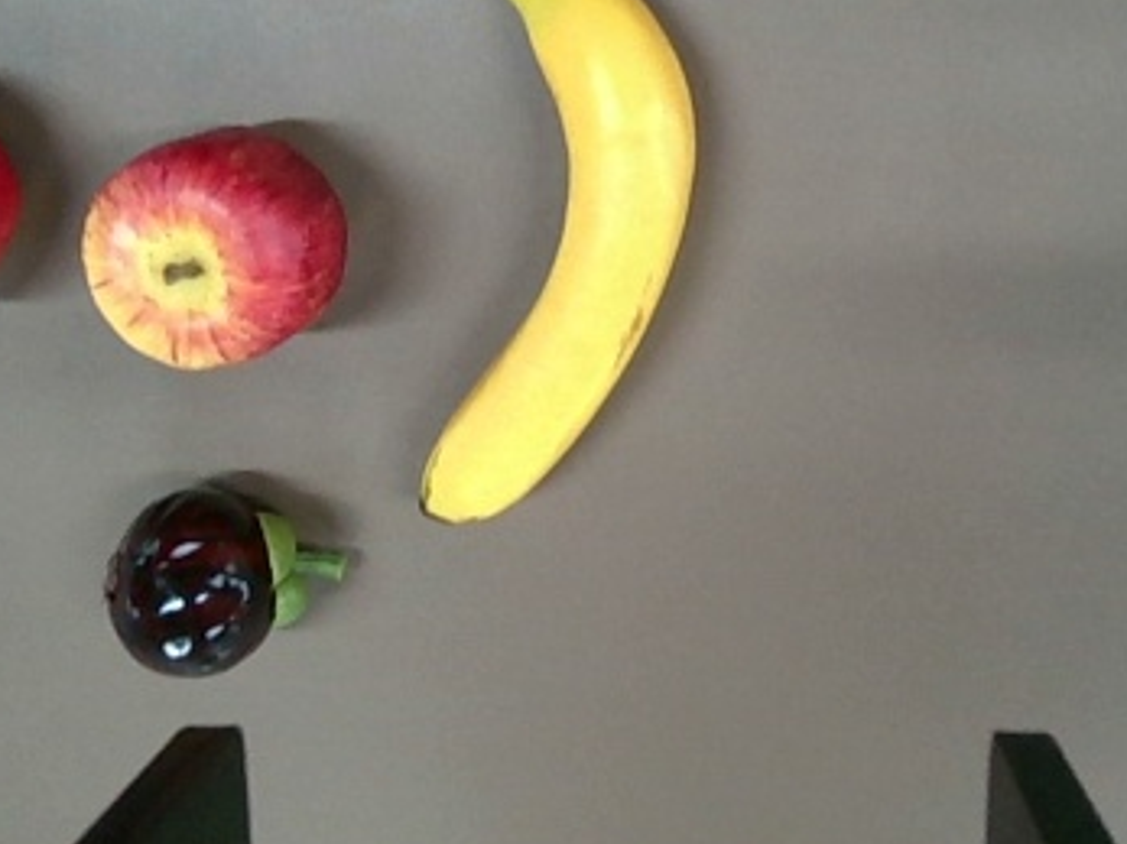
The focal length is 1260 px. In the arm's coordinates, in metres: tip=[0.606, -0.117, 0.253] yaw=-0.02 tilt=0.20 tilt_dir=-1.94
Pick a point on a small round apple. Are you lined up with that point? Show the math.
Small round apple: pixel (212, 245)
Where the gripper would land: (717, 298)
Error right in the picture ≈ -0.139 m
Error up in the picture ≈ 0.032 m
Picture right, in the arm's axes = (cos(yaw), sin(yaw)) = (cos(-0.02), sin(-0.02)) = (1.000, -0.020)
Picture up, in the arm's axes = (-sin(yaw), cos(yaw)) = (0.020, 1.000)
Move = error right × picture right + error up × picture up = -0.139 × (1.000, -0.020) + 0.032 × (0.020, 1.000) = (-0.138, 0.035) m
Goal = tip + move = (0.606, -0.117) + (-0.138, 0.035) = (0.468, -0.082) m
Distance to move = √((-0.138)² + 0.035²) = 0.142 m
Lined up (within 0.02 m)? 0.142 ≥ 0.02, so no
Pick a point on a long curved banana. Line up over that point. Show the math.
Long curved banana: pixel (608, 63)
Where the gripper would land: (717, 298)
Error right in the picture ≈ -0.028 m
Error up in the picture ≈ 0.079 m
Picture right, in the arm's axes = (cos(yaw), sin(yaw)) = (cos(-0.02), sin(-0.02)) = (1.000, -0.020)
Picture up, in the arm's axes = (-sin(yaw), cos(yaw)) = (0.020, 1.000)
Move = error right × picture right + error up × picture up = -0.028 × (1.000, -0.020) + 0.079 × (0.020, 1.000) = (-0.026, 0.080) m
Goal = tip + move = (0.606, -0.117) + (-0.026, 0.080) = (0.580, -0.037) m
Distance to move = √((-0.026)² + 0.080²) = 0.084 m
Lined up to begin with (within 0.02 m)? 0.084 ≥ 0.02, so no
